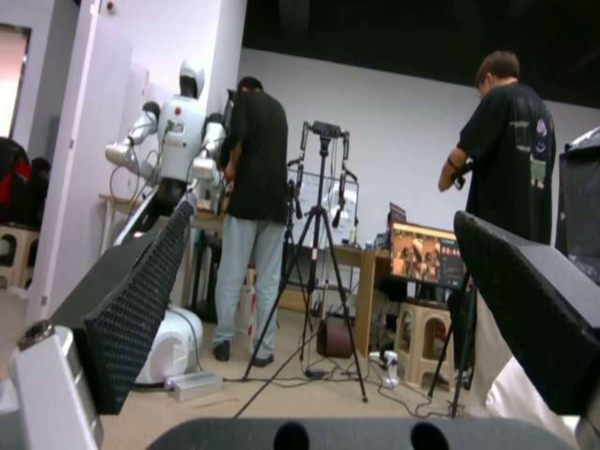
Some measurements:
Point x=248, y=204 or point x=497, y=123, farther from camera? point x=248, y=204
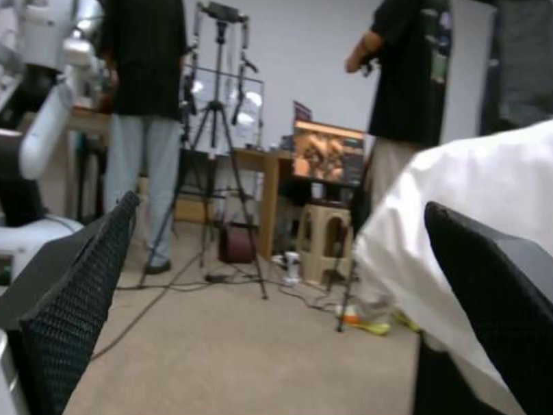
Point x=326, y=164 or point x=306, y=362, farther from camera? point x=326, y=164
